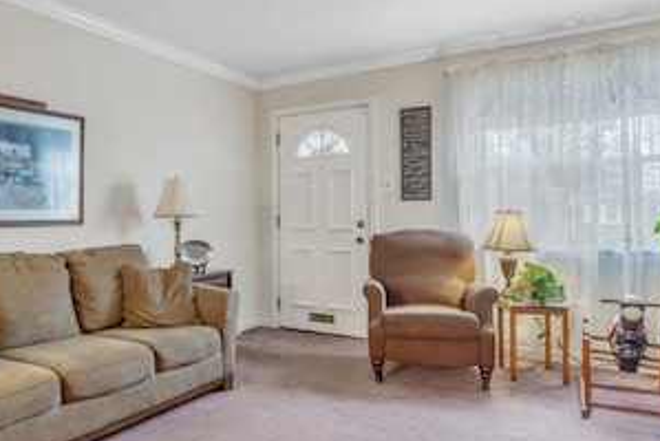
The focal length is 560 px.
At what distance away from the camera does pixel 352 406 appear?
323cm

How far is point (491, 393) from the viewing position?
3.61m

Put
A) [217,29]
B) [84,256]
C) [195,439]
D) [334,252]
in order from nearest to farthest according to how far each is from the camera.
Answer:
[195,439] → [84,256] → [217,29] → [334,252]

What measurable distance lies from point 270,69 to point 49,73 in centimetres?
227

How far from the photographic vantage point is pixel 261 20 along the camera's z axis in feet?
12.7

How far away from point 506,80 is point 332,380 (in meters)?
2.57

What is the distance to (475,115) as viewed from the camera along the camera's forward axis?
458cm

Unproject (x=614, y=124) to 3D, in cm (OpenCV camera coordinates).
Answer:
(185, -65, 422)

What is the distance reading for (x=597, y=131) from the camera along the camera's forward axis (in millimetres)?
4252

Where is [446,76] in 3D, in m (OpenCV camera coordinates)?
(0.86, -1.16, 4.72)

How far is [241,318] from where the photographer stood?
521 cm

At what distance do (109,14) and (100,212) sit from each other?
1.35 meters

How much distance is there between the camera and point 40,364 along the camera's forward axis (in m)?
2.34

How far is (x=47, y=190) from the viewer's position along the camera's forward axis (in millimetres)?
3232

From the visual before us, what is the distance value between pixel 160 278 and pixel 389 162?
2.37 meters

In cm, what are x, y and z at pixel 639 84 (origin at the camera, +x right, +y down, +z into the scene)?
(197, -91, 416)

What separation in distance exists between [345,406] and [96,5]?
114 inches

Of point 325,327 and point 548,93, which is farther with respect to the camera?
point 325,327

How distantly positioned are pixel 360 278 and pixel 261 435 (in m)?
2.41

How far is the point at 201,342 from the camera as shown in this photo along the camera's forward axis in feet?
10.3

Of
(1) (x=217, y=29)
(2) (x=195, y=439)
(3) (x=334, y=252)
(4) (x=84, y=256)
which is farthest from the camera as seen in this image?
(3) (x=334, y=252)

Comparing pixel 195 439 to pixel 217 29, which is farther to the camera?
pixel 217 29

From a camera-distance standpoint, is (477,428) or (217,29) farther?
(217,29)
